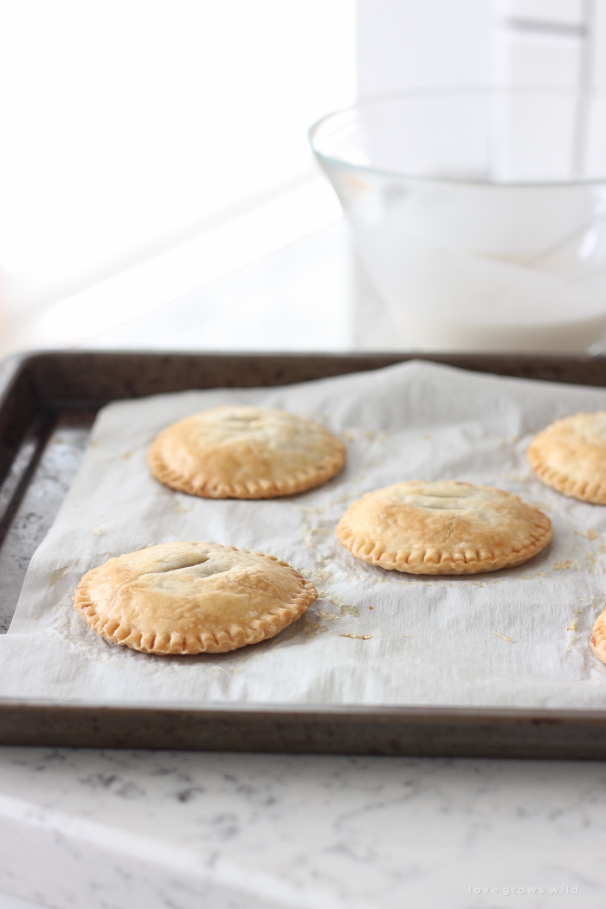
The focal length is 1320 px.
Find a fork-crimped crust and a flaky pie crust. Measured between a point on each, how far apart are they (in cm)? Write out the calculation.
Fork-crimped crust: pixel (443, 529), depth ≈ 66.1 cm
Flaky pie crust: pixel (191, 598), depth ≈ 60.2 cm
Gap across the image ≈ 12.4 cm
Depth gap = 66.1 - 60.2 = 5.9 cm
Straight-line distance = √(gap across the image² + depth gap²) = √(12.4² + 5.9²) = 13.7 cm
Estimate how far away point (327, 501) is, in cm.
72.6
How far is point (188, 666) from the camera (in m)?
0.580
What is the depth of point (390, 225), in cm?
82.0
